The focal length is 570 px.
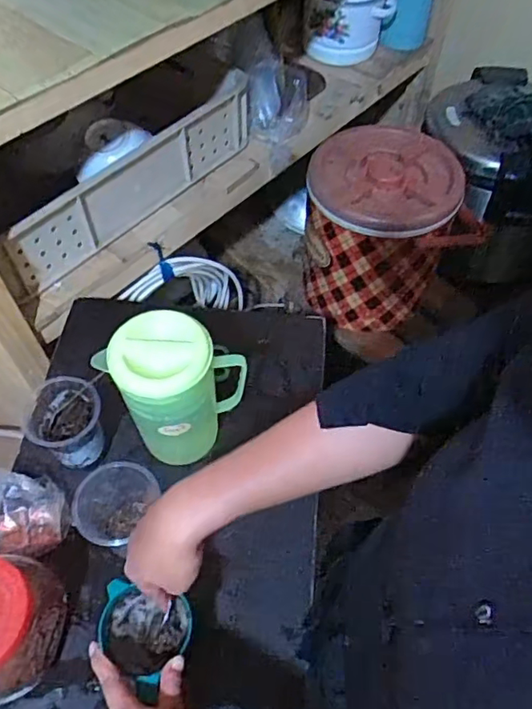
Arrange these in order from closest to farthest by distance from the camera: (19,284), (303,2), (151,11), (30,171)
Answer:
(151,11) < (19,284) < (30,171) < (303,2)

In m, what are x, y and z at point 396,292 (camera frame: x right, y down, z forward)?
(0.250, -0.119, 1.086)

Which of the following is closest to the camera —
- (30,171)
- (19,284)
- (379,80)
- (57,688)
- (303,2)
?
(57,688)

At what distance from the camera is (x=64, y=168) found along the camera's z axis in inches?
41.08

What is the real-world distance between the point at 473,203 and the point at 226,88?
56.3 centimetres

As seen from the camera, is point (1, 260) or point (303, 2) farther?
point (303, 2)

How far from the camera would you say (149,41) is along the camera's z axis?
76.8cm

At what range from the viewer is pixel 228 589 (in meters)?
0.654

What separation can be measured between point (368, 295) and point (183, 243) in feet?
1.196

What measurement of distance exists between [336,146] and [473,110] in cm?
38.4

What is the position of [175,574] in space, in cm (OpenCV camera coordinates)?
(-7.2, 17.7, 45.7)

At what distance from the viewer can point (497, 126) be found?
3.752 feet

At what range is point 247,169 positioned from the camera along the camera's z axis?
111.2 cm

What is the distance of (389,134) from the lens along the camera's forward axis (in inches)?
41.79

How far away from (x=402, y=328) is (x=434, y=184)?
324 mm

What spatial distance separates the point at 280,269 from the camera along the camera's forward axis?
154.0cm

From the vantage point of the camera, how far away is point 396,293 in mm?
1090

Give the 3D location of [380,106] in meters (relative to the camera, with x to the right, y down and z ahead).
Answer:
(0.278, -0.601, 1.375)

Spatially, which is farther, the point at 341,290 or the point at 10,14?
the point at 341,290

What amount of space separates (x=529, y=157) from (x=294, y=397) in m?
0.712

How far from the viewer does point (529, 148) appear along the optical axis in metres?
1.108

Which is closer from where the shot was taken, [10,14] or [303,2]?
[10,14]

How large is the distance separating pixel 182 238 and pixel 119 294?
15.7cm
